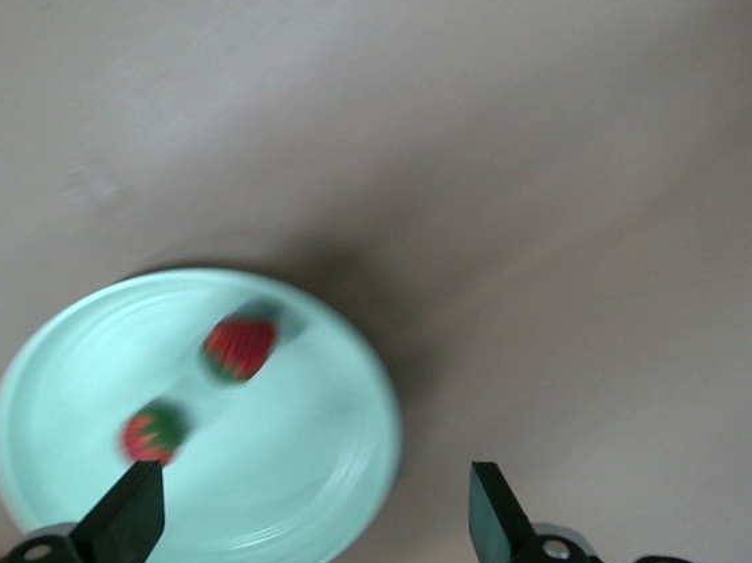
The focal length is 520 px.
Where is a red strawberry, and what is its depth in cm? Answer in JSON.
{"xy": [237, 345], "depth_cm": 24.9}
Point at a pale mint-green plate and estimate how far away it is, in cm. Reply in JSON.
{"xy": [283, 475], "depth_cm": 29.7}
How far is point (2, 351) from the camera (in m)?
0.268
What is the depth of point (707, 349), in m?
0.309
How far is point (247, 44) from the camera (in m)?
0.236
